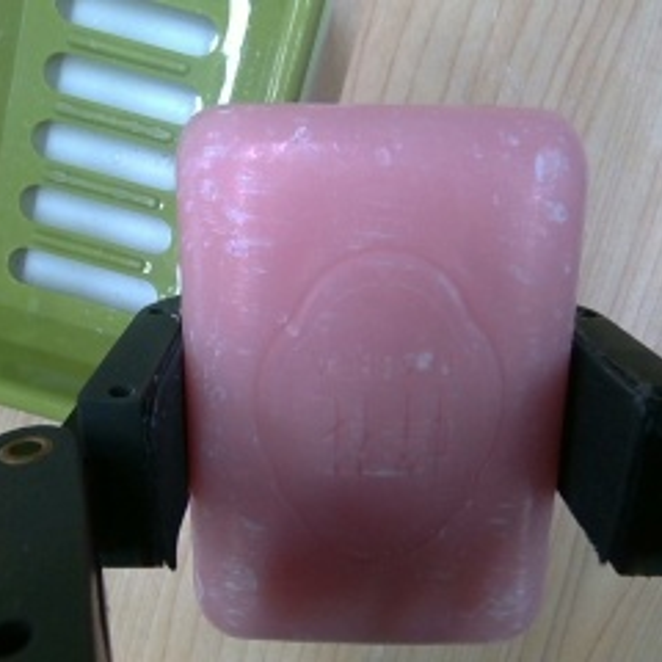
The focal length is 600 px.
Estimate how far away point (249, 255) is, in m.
0.063
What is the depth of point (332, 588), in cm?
7.2
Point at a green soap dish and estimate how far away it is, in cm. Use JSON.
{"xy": [42, 92], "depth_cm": 14.9}
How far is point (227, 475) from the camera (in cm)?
6.9
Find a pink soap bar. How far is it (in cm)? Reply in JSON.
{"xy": [382, 219], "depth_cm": 6.3}
